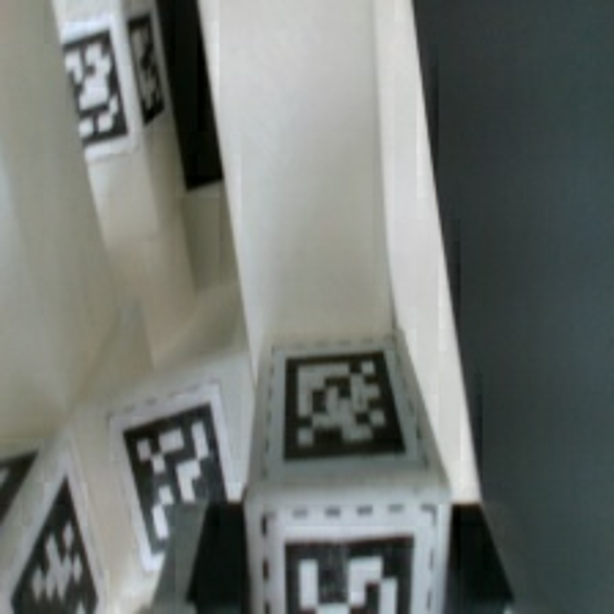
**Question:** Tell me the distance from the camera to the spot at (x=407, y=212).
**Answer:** around 15.9 cm

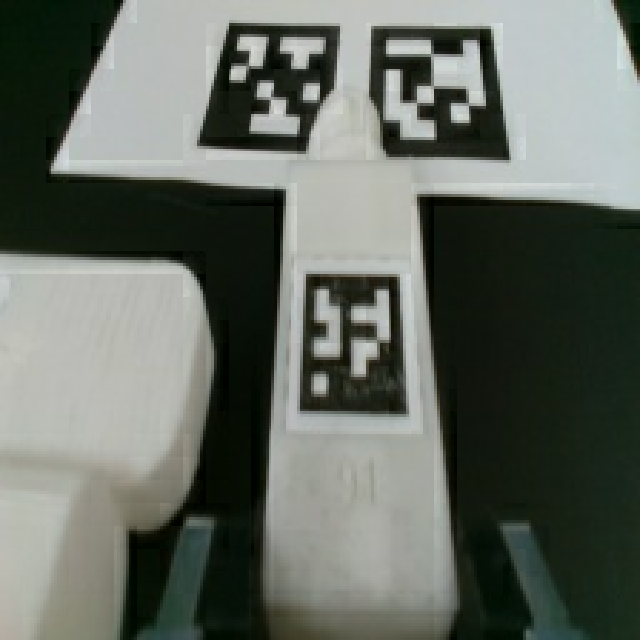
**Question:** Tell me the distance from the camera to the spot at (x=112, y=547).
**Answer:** around 9.0 cm

